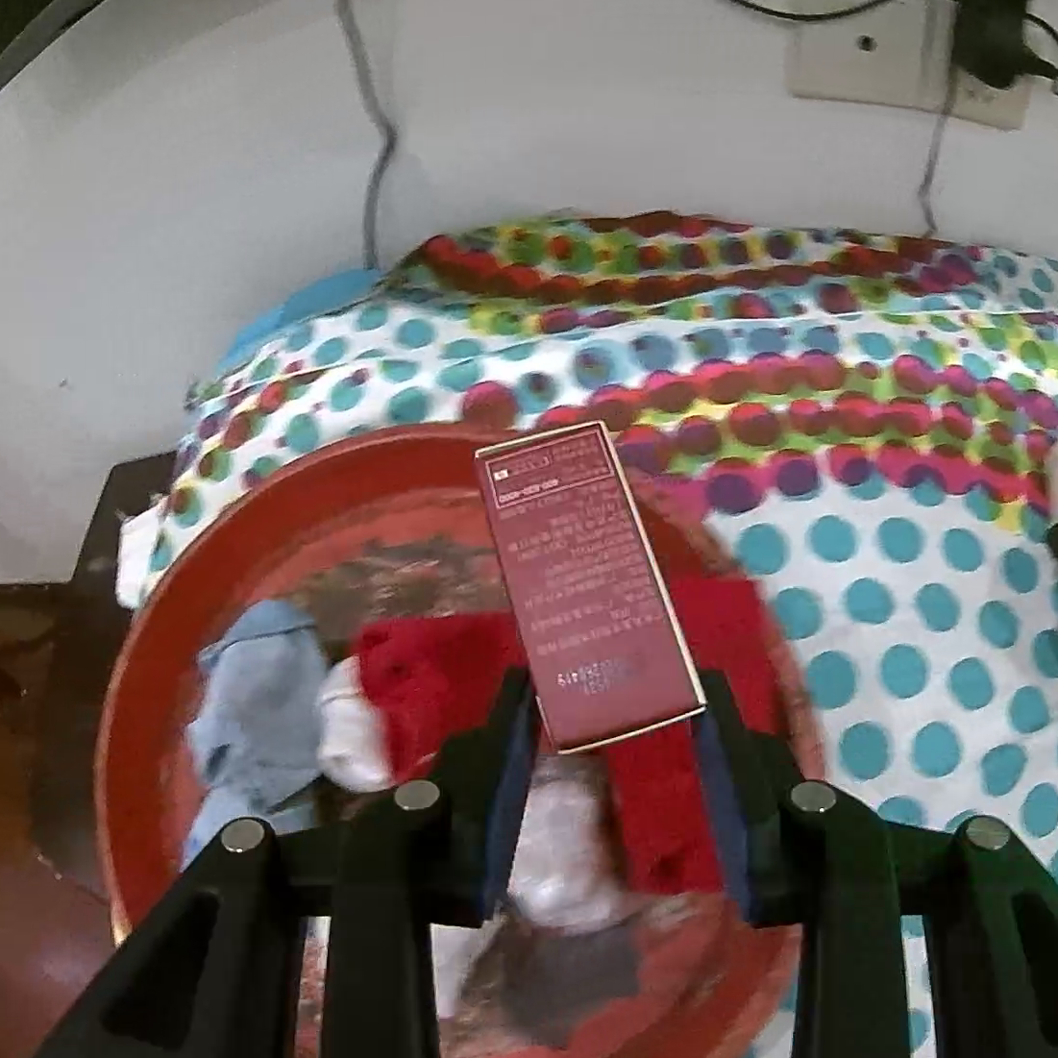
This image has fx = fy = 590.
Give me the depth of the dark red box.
Seen from the camera, the dark red box lies at a depth of 4 in.
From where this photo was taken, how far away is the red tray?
In this image, the depth of the red tray is roughly 11 in.
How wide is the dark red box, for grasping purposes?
The real width of the dark red box is roughly 1 in.
